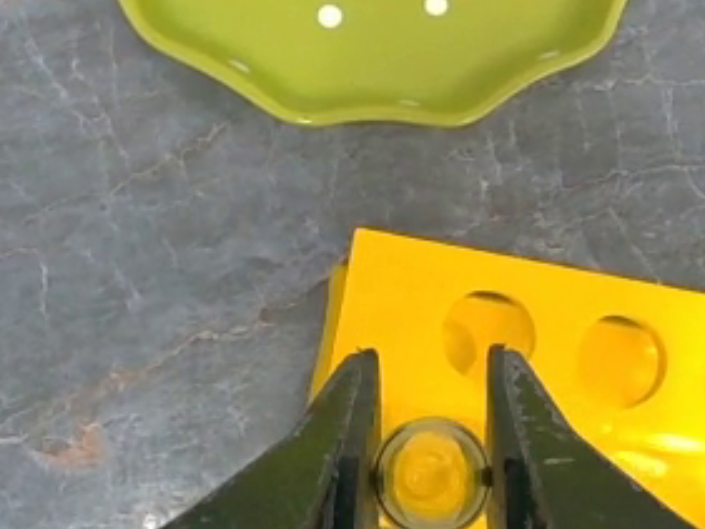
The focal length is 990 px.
How far away from the viewer does pixel x=535, y=477 sit (inches)? Just the number.
3.7
Estimate depth: pixel x=462, y=282. [inches] Just the number.
9.0
If I'm looking through this camera, how far away is pixel x=274, y=525 (inches)? Just the number.
3.3
